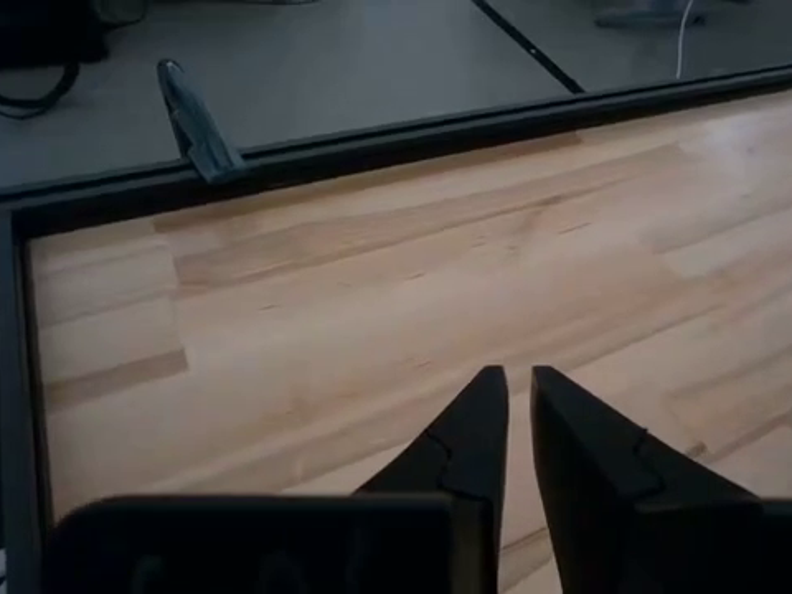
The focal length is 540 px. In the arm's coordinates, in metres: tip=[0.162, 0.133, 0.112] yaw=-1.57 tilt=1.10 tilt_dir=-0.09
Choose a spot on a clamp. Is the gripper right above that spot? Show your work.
Clamp: at (190, 114)
Going straight down, the gripper lands at: (442, 576)
Error right in the image ≈ -0.162 m
Error up in the image ≈ 0.227 m
Image right, in the arm's axes = (cos(yaw), sin(yaw)) = (cos(-1.57), sin(-1.57)) = (0.001, -1.000)
Image up, in the arm's axes = (-sin(yaw), cos(yaw)) = (1.000, 0.001)
Move = error right × image right + error up × image up = -0.162 × (0.001, -1.000) + 0.227 × (1.000, 0.001) = (0.227, 0.162) m
Goal = tip + move = (0.162, 0.133) + (0.227, 0.162) = (0.389, 0.295) m
Length of the move = √(0.227² + 0.162²) = 0.279 m
Lined up (within 0.02 m)? 0.279 ≥ 0.02, so no
